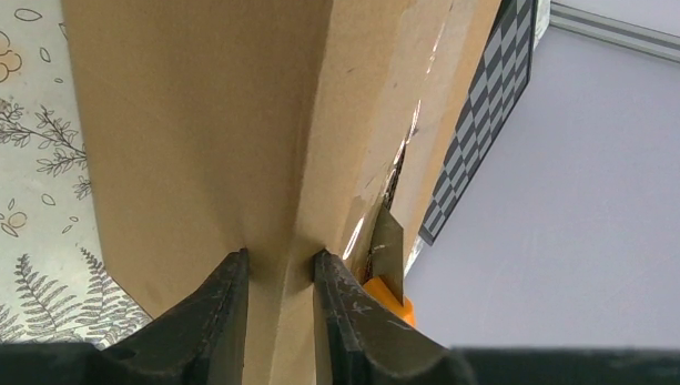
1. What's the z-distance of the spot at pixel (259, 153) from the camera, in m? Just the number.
0.119
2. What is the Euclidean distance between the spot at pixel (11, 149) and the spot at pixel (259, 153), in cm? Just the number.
11.3
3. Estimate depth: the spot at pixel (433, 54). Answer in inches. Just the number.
5.5
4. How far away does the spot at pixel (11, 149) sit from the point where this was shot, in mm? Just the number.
166
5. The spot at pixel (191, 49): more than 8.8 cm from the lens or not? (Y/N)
Y.
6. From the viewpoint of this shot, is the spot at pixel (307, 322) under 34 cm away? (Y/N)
Y.
